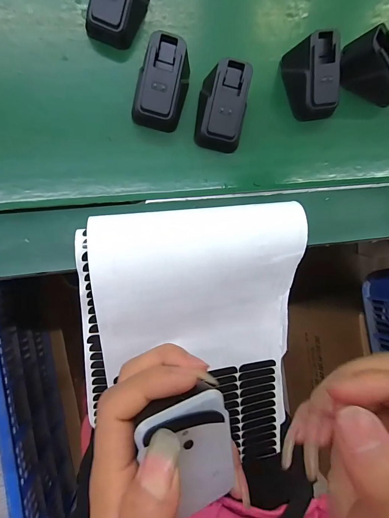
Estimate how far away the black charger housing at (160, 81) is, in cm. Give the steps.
Endpoints: (177, 36), (150, 128)
True size ≈ 8.3 cm
Apparent size = √((177 - 150)² + (128 - 36)²) = 96 px
Focal length ≈ 300 px
Distance from the camera = focal length · true size / apparent size = 300 · 8.3 / 96 = 25.9 cm
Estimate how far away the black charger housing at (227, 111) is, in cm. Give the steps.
Endpoints: (231, 58), (211, 150)
True size ≈ 8.3 cm
Apparent size = √((231 - 211)² + (150 - 58)²) = 94 px
Distance from the camera = focal length · true size / apparent size = 300 · 8.3 / 94 = 26.5 cm
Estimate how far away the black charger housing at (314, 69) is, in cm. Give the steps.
Endpoints: (313, 32), (313, 120)
True size ≈ 8.3 cm
Apparent size = 120 - 32 = 88 px
Distance from the camera = focal length · true size / apparent size = 300 · 8.3 / 88 = 28.3 cm
